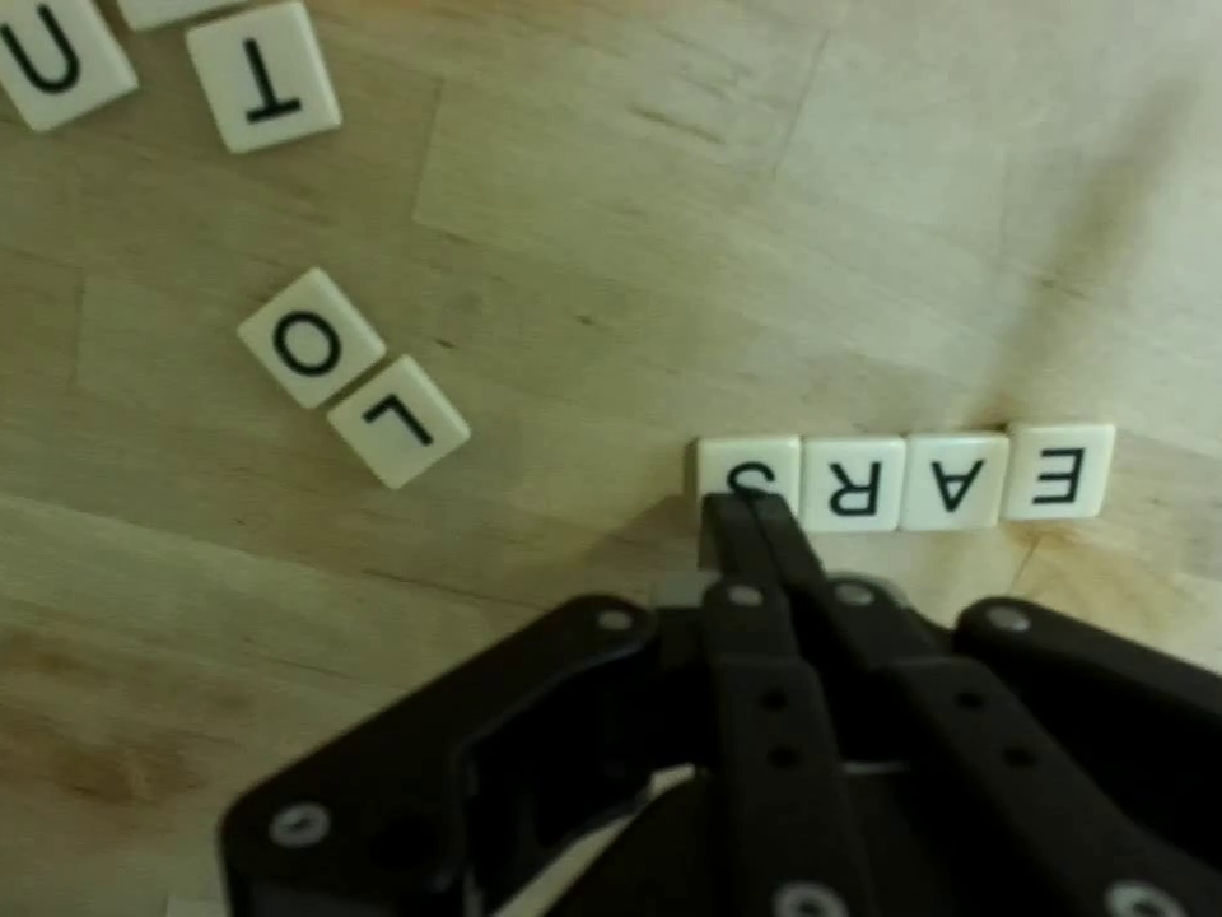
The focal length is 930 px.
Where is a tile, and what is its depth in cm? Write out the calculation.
Pixel: (255, 52)
Endpoints: (206, 97), (322, 58)
Size in pixels = sqrt((322 - 206)^2 + (97 - 58)^2) = 122 px
True size: about 1.9 cm
Depth = focal length * true size / size in pixels = 930 * 1.9 / 122 = 14.5 cm
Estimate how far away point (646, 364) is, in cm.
16.6
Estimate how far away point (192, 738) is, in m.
0.197
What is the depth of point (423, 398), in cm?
16.4
